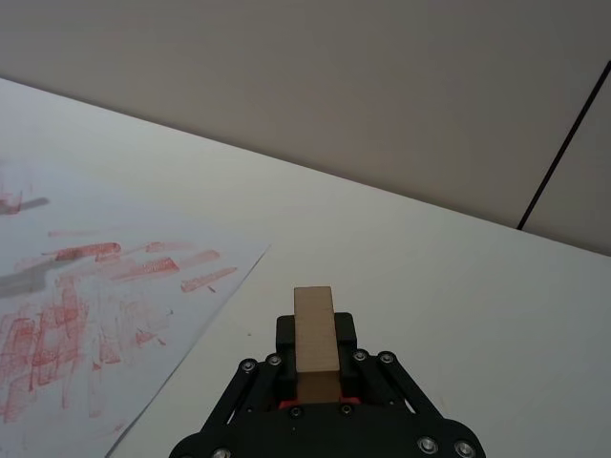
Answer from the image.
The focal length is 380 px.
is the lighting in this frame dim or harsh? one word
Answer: Dim
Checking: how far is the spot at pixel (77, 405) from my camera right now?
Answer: 19.2cm
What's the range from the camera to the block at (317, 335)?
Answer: 15.4cm
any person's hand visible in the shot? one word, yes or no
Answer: No
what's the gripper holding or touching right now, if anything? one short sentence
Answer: It's holding a light brown wooden block between its fingers.
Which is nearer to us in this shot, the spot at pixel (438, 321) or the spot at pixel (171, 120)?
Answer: the spot at pixel (438, 321)
